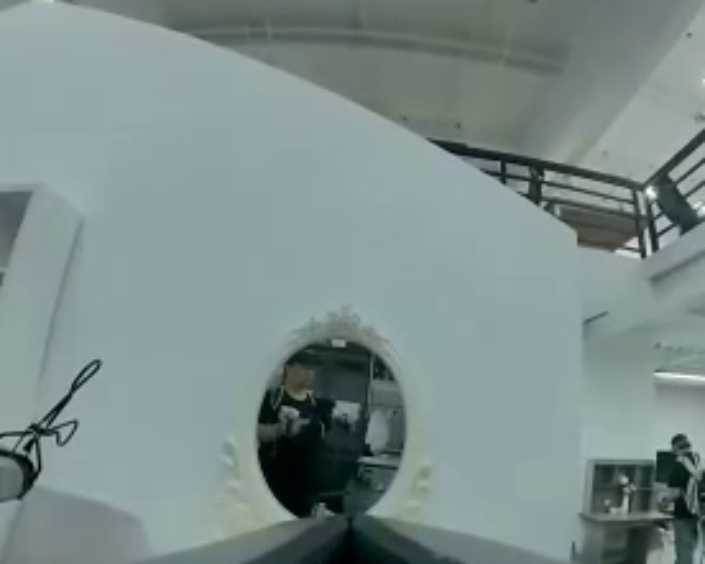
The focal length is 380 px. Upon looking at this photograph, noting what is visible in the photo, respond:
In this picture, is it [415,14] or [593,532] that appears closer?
[593,532]

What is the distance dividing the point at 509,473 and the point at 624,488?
3.882 metres

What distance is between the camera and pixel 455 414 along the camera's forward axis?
1.096 m

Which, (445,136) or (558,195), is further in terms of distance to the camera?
(445,136)

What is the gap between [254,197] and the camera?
1341 mm

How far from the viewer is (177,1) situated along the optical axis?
442.1 cm

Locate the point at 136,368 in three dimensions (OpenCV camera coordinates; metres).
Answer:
(-0.712, 0.272, 1.145)

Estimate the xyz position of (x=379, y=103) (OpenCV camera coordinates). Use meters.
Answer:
(0.406, -2.753, 5.729)

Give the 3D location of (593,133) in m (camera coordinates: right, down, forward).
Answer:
(3.173, -2.039, 4.553)

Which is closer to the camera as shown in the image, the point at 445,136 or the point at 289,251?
the point at 289,251

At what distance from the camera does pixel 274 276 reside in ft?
4.069

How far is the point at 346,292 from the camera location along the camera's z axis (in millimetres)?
1221

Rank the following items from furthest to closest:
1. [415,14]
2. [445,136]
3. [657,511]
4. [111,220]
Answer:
1. [445,136]
2. [415,14]
3. [657,511]
4. [111,220]

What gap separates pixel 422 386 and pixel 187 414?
73.7 centimetres

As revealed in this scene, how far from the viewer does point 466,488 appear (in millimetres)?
1021

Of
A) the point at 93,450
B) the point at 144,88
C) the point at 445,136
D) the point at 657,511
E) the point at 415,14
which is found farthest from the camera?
the point at 445,136

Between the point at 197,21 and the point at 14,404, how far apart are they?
18.220ft

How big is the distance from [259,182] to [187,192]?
0.269 meters

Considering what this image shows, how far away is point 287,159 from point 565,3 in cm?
453.2

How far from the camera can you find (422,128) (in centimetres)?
604.4

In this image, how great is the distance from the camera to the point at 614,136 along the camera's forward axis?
190.13 inches

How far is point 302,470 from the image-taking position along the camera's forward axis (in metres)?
1.059

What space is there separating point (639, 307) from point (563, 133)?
3171mm
